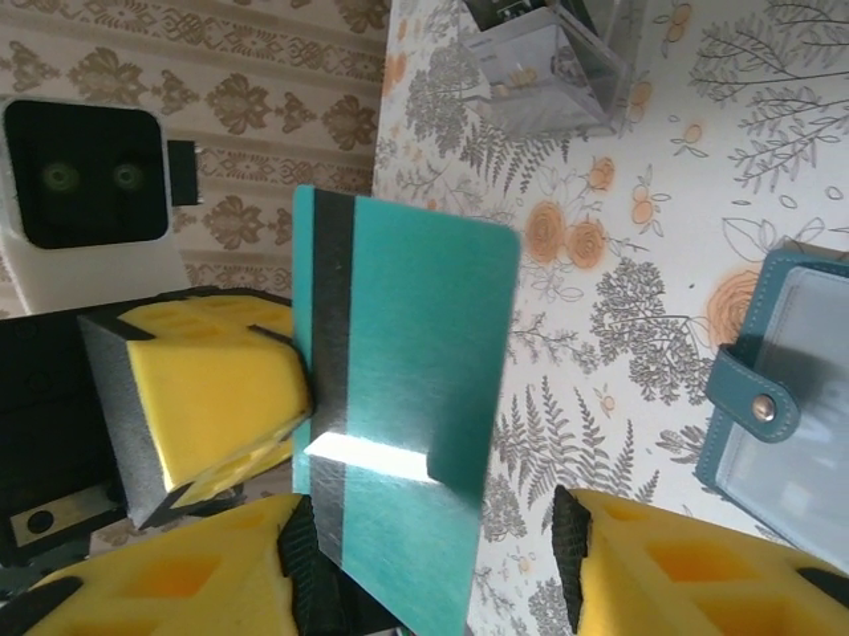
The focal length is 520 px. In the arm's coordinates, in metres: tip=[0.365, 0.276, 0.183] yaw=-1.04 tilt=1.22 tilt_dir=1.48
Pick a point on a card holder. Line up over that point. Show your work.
Card holder: pixel (776, 444)
Going straight down, the gripper lands at: (435, 514)
Offset right in the image ≈ -0.037 m (measured in the arm's xy plane; from this camera angle, the point appears right of the landing spot)
Offset up in the image ≈ 0.001 m
Image right, in the arm's axes = (cos(yaw), sin(yaw)) = (cos(-1.04), sin(-1.04)) = (0.506, -0.862)
Image up, in the arm's axes = (-sin(yaw), cos(yaw)) = (0.862, 0.506)
Move = offset right × image right + offset up × image up = -0.037 × (0.506, -0.862) + 0.001 × (0.862, 0.506) = (-0.018, 0.032) m
Goal = tip + move = (0.365, 0.276) + (-0.018, 0.032) = (0.347, 0.308) m
Length of the move = √((-0.018)² + 0.032²) = 0.037 m
Lined up already (within 0.02 m)? 0.037 ≥ 0.02, so no
